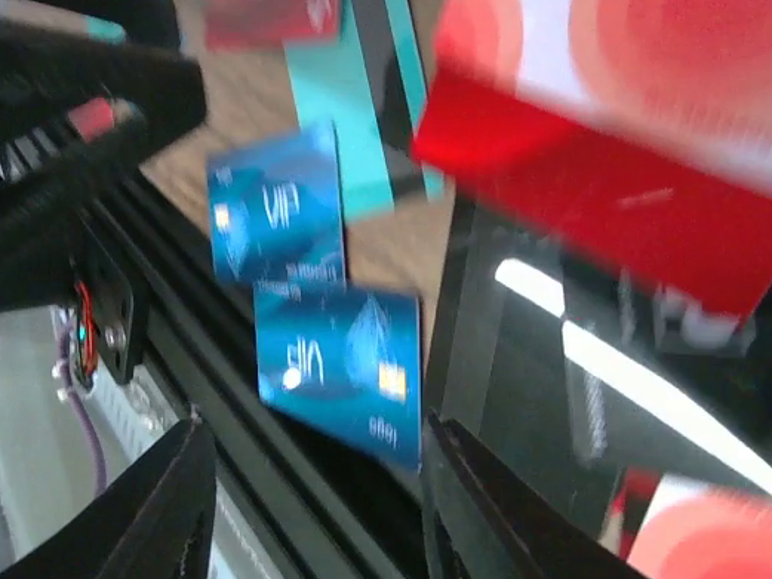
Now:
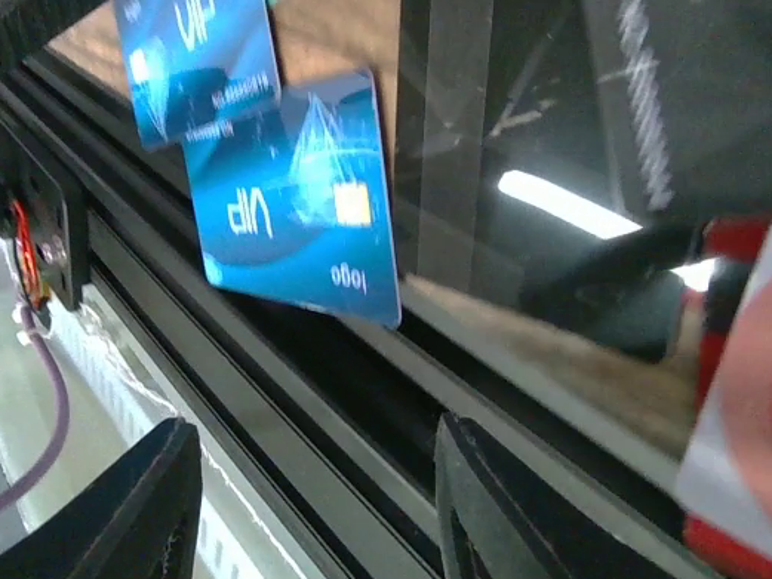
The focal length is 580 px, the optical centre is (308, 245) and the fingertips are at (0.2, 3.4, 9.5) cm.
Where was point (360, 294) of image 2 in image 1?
[390, 444]
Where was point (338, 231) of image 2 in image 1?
[378, 395]
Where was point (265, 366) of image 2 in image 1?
[303, 477]
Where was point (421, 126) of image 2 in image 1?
[449, 350]
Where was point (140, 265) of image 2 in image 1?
[195, 364]
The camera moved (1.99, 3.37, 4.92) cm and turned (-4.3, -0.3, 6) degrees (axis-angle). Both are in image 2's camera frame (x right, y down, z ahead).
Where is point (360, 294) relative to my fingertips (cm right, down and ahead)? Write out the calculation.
In image 1: (390, 444)
Lens distortion: small
With the camera's turn undone = (390, 444) rotated by (4.3, 0.3, -6) degrees = (409, 387)
Parallax in y = 387 - 294 = 93 px
Pixels from centre = 387 - 245 = 142 px
Depth = (focal length × move down - pixels from centre × move ahead) / parallax = (580 × 3.37 - 142 × 4.92) / 93 = (1954.6 - 698.64) / 93 = 1255.96 / 93 = 13.5 cm
Right of the camera = (x - centre x) × depth / focal length = (360 - 308) × 13.5 / 580 = 1.2 cm
Down from the camera = (y - centre y) × depth / focal length = (294 - 245) × 13.5 / 580 = 1.1 cm
From the fingertips = (right, down, depth) - fingertips = (1.2, 1.1, 13.5) - (0.2, 3.4, 9.5) = (1.0, -2.3, 4.0) cm
Between the fingers? no
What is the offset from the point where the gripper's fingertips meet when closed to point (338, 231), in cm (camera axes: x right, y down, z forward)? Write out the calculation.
In image 1: (378, 395)
Lens distortion: small
With the camera's turn undone = (378, 395) rotated by (4.3, 0.3, -6) degrees = (393, 341)
Parallax in y = 341 - 231 = 110 px
Pixels from centre = 341 - 245 = 96 px
Depth = (focal length × move down - pixels from centre × move ahead) / parallax = (580 × 3.37 - 96 × 4.92) / 110 = (1954.6 - 472.32) / 110 = 1482.28 / 110 = 13.5 cm
Right of the camera = (x - centre x) × depth / focal length = (338 - 308) × 13.5 / 580 = 0.7 cm
Down from the camera = (y - centre y) × depth / focal length = (231 - 245) × 13.5 / 580 = -0.3 cm
From the fingertips = (right, down, depth) - fingertips = (0.7, -0.3, 13.5) - (0.2, 3.4, 9.5) = (0.5, -3.7, 4.0) cm
Between the fingers? no
